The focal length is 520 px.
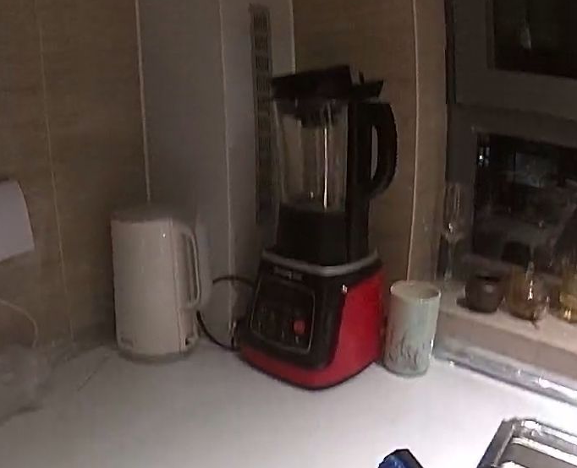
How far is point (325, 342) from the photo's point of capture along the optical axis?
781 mm

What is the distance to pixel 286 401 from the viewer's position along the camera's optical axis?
0.761 m

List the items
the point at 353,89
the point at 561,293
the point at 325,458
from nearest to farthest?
the point at 325,458
the point at 353,89
the point at 561,293

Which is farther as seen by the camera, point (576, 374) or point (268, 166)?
point (268, 166)

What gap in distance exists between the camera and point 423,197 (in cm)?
92.8

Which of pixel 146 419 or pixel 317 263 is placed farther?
pixel 317 263

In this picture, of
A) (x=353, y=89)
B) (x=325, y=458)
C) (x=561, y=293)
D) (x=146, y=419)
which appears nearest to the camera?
(x=325, y=458)

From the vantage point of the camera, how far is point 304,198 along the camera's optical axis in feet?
2.694

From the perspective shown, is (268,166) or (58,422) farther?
(268,166)

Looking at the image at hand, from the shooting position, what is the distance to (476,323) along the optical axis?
0.863m

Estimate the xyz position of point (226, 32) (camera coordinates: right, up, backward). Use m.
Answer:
(-0.087, 0.334, -0.812)

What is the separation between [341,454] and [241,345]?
297 millimetres

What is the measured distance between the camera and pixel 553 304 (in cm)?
90.2

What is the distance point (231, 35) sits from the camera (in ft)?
2.692

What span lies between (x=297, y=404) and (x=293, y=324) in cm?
12.3

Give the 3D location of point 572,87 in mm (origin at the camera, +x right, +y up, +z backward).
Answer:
(523, 276, -817)

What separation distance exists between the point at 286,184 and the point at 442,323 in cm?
37.1

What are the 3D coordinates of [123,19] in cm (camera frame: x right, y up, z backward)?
(-28.0, 40.9, -87.6)

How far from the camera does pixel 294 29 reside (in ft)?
3.117

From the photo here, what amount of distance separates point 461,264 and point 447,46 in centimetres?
43.1

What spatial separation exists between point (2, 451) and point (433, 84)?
36.36 inches

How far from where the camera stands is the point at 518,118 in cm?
91.2

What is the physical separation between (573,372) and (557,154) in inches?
15.69
